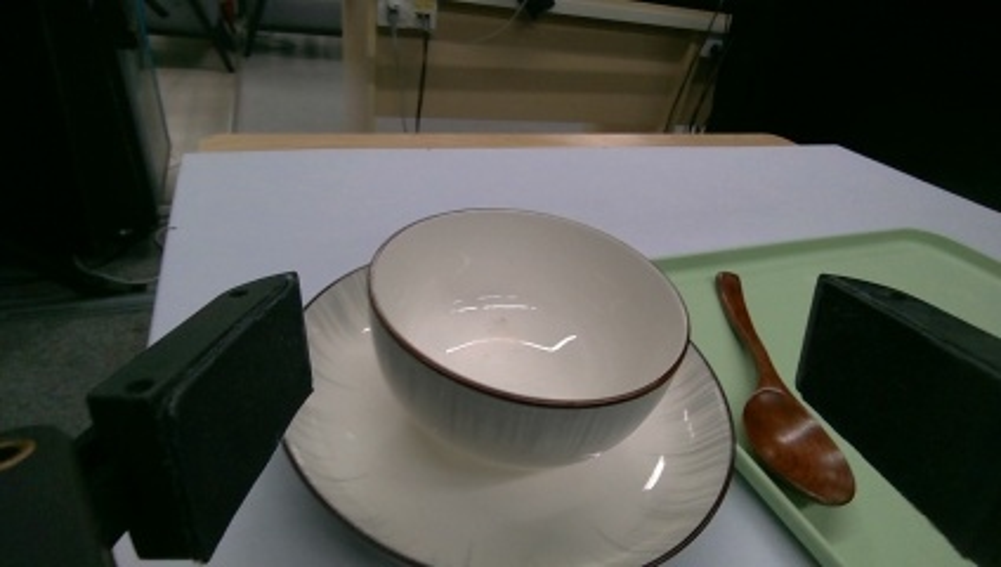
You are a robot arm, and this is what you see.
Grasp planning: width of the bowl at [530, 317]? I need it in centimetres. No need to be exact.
about 11 centimetres
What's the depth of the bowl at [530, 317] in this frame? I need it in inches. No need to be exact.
about 9 inches
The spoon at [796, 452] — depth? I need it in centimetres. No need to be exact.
about 21 centimetres
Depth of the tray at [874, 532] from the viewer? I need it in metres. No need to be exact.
about 0.20 metres
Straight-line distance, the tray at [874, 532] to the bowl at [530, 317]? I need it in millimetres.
about 164 millimetres
